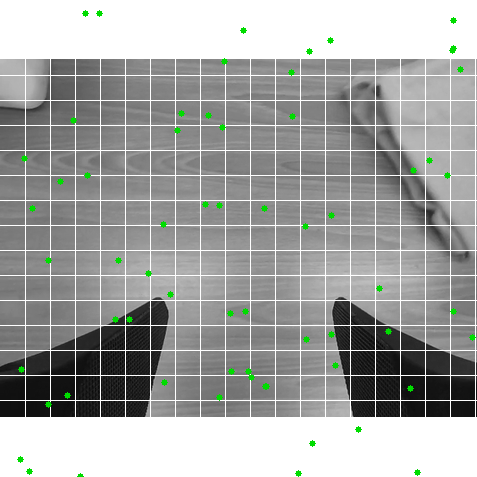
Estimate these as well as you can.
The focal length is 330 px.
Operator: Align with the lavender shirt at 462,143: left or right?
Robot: Right.
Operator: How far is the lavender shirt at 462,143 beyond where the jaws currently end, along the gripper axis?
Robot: 23.6 cm.
